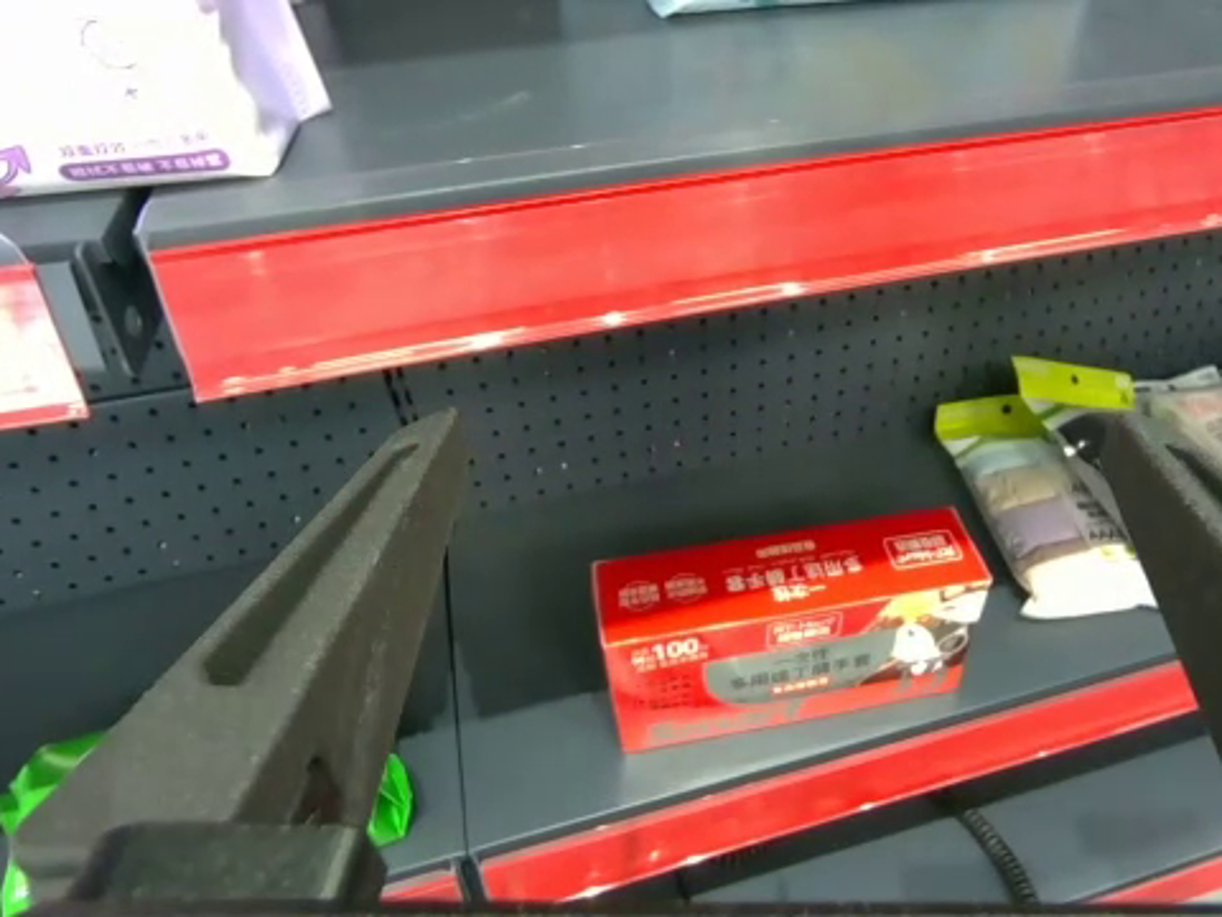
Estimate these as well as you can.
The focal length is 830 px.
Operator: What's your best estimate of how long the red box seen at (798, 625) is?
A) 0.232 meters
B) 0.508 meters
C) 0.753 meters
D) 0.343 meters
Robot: A) 0.232 meters
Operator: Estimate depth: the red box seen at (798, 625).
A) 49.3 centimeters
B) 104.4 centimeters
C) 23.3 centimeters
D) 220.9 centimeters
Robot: A) 49.3 centimeters
